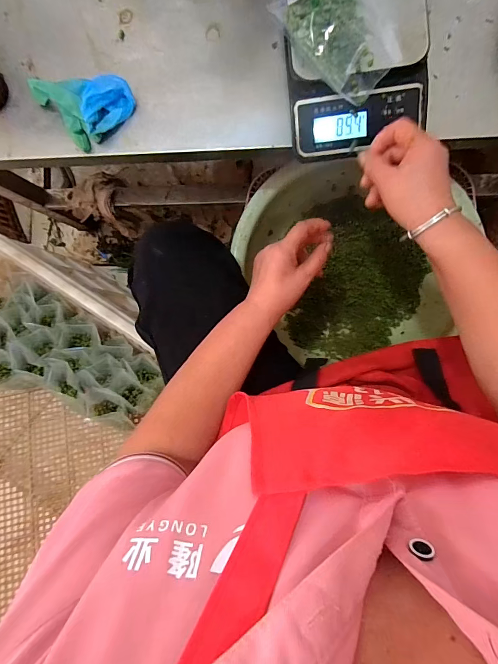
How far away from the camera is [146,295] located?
17.24 inches

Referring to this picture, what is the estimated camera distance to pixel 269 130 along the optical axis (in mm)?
435

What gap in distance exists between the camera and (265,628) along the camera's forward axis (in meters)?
0.137

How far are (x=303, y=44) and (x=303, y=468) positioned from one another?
0.417 metres

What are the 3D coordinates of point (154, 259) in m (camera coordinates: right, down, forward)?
(-0.115, -0.089, 0.424)

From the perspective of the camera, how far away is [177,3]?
0.456 meters

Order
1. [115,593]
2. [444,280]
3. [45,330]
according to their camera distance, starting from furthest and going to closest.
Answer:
[45,330] > [444,280] > [115,593]

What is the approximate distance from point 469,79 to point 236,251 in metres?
0.361

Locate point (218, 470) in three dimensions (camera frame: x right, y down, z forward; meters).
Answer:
(-0.020, 0.092, 0.231)

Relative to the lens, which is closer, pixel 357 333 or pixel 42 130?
pixel 42 130

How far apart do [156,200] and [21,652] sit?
0.686 metres

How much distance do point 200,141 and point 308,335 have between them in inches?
14.95

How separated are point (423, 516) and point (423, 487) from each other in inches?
0.66

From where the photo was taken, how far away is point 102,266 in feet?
3.168

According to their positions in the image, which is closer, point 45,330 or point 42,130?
point 42,130

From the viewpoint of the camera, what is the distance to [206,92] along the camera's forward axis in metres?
0.448

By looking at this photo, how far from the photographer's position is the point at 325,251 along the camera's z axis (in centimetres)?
41.3

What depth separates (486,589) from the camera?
0.151 meters

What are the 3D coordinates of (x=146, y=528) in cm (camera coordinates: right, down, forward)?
(-5.8, 11.0, 19.6)

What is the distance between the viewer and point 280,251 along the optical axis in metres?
0.395

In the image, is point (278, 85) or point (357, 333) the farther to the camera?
point (357, 333)

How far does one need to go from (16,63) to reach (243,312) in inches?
18.80

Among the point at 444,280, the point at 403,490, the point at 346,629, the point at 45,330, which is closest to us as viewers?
the point at 346,629
